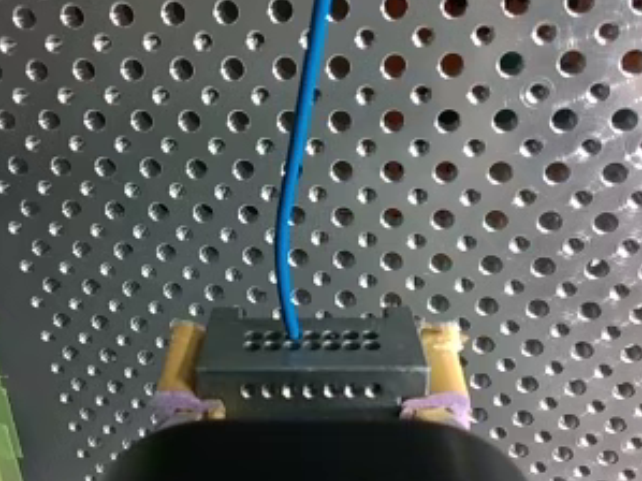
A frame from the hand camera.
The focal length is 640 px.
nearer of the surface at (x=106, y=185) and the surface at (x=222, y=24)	The surface at (x=222, y=24)
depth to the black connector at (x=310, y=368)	11.3 cm
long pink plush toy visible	Nope
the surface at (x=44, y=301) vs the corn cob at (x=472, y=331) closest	Not found
